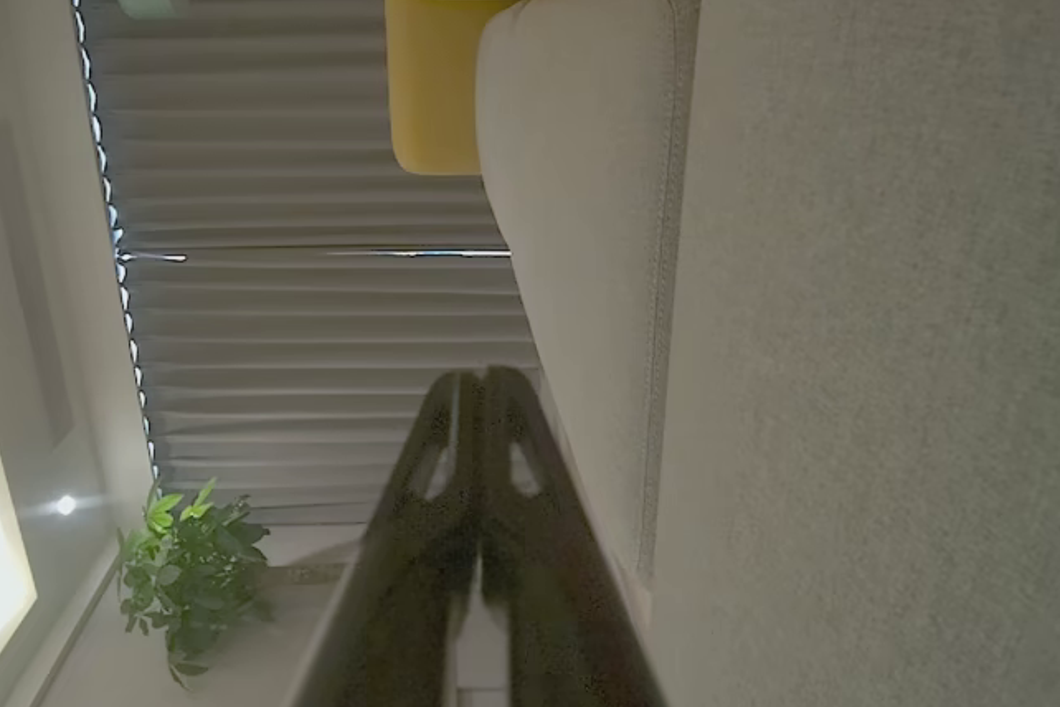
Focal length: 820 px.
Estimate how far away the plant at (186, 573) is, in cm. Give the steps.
Physical span ≈ 74.4 cm
Edges: (125, 625), (251, 520)
Span in the image = √((251 − 125)² + (625 − 520)²) = 164 px
Distance from the camera = focal length × physical span ÷ span in the image = 820 × 74.4 ÷ 164 = 372.0 cm
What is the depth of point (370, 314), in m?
4.033
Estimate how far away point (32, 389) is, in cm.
367.0
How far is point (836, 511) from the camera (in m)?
0.238
